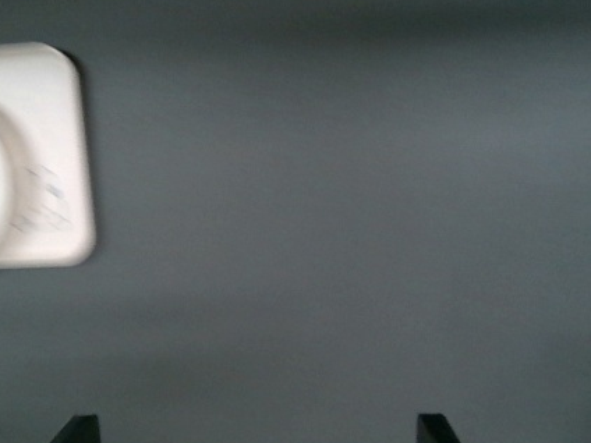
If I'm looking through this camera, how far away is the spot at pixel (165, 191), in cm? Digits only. 54.6
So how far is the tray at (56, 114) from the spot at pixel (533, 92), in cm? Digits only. 46.5
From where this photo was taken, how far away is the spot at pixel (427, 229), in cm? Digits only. 53.4
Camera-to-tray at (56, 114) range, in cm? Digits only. 54.1
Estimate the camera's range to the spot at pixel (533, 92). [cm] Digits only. 51.4
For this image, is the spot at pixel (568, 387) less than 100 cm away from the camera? Yes
